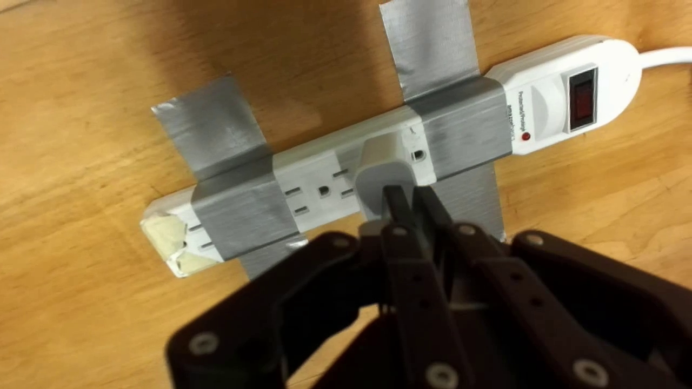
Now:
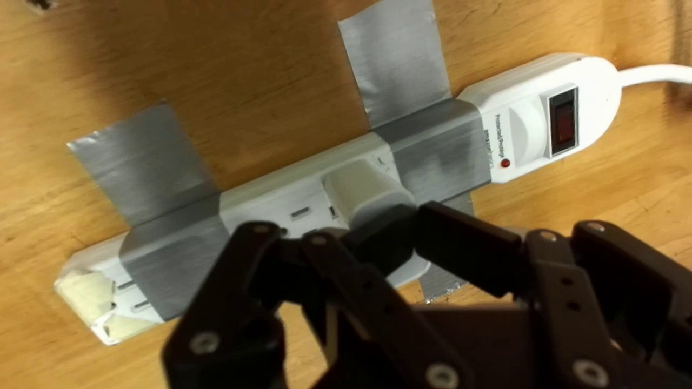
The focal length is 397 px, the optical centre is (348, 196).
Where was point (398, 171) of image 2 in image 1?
[427, 140]
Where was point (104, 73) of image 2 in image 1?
[183, 49]
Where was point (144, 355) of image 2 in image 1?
[202, 292]
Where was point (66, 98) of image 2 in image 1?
[152, 69]
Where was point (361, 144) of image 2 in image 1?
[396, 115]
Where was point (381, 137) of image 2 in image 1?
[413, 109]
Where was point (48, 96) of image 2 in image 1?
[139, 68]
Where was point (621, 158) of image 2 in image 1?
[643, 137]
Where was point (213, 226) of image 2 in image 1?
[267, 181]
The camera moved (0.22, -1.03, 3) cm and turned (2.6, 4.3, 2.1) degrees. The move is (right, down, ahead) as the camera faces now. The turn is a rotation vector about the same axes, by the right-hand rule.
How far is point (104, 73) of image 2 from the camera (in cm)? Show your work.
Same point in image 1: (183, 49)
Lens distortion: small
Corrected for the turn = (183, 49) rotated by (-2.6, -4.3, -2.1) degrees = (145, 71)
Shift in x = 145 - 104 = 41 px
Pixels from centre = 145 - 348 = -203 px
Depth = (focal length × move right - pixels from centre × move ahead) / shift = (397 × 0.22 - (-203) × 3) / 41 = (87.34 - (-609)) / 41 = 696.34 / 41 = 17.0 cm
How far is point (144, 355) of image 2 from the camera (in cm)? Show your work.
Same point in image 1: (202, 292)
Lens distortion: small
Corrected for the turn = (202, 292) rotated by (-2.6, -4.3, -2.1) degrees = (169, 321)
Shift in y = 321 - 355 = -34 px
Pixels from centre = 321 - 196 = 125 px
Depth = (focal length × move down - pixels from centre × move ahead) / shift = (397 × (-1.03) - 125 × 3) / (-34) = (-408.91 - 375) / (-34) = -783.91 / (-34) = 23.1 cm
